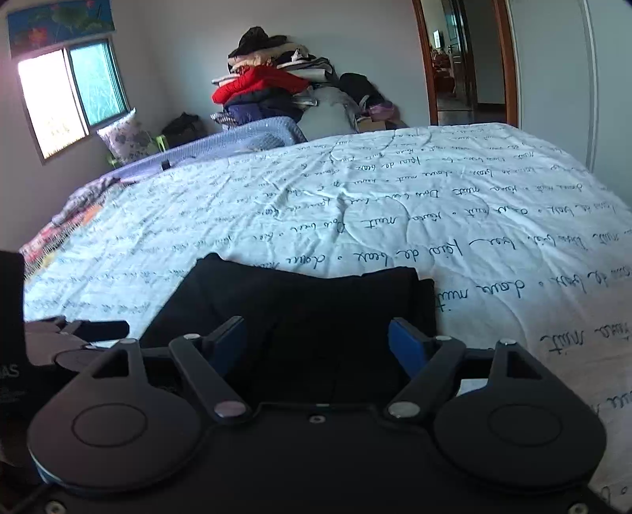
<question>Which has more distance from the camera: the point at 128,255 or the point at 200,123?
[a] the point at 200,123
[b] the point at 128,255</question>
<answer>[a] the point at 200,123</answer>
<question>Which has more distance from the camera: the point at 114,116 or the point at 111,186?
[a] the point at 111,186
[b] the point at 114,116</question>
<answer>[b] the point at 114,116</answer>
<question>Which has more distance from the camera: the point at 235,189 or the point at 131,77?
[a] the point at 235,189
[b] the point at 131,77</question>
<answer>[b] the point at 131,77</answer>
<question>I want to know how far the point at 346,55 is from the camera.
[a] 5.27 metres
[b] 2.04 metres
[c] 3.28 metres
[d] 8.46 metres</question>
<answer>[b] 2.04 metres</answer>
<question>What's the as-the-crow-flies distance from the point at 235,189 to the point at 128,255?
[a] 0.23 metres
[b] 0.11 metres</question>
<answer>[a] 0.23 metres</answer>
